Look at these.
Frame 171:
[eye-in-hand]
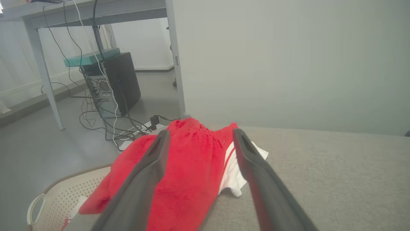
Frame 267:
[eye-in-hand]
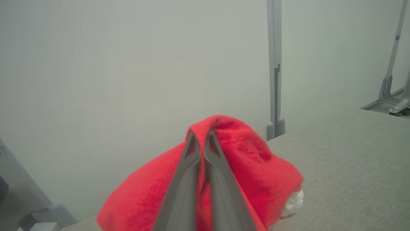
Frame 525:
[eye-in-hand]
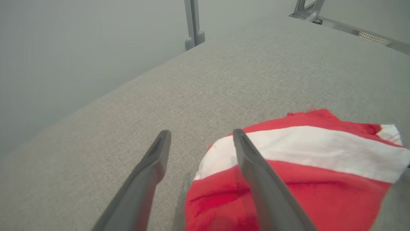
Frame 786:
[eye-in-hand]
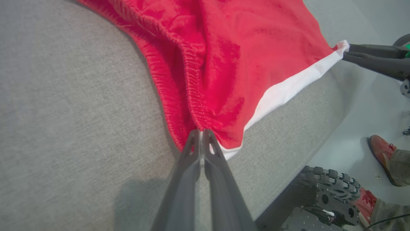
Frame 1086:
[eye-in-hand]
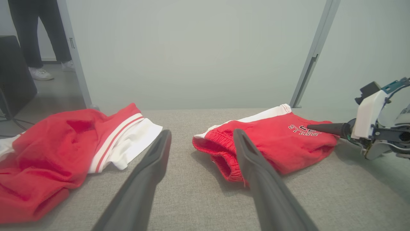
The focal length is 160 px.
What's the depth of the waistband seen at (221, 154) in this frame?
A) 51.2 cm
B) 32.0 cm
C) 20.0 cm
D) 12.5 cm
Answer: C)
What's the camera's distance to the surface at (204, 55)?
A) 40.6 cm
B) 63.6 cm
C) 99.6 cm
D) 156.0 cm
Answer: B)
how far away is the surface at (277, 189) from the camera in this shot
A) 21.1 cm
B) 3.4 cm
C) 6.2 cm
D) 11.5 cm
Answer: C)
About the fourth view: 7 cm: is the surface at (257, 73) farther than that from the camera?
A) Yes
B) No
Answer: A)
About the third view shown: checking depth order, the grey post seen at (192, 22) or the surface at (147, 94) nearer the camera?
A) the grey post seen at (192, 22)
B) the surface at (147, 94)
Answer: B)
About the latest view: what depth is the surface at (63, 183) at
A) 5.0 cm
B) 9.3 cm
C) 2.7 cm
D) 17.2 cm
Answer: D)
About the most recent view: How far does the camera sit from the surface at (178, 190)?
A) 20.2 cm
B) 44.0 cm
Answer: A)
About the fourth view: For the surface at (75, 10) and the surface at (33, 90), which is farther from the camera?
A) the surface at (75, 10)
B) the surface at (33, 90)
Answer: A)
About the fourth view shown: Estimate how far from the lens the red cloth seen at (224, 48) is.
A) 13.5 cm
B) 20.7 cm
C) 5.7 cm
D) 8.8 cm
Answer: A)
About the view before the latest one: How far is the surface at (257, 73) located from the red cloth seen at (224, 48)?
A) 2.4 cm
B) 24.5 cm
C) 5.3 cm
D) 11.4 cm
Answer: C)
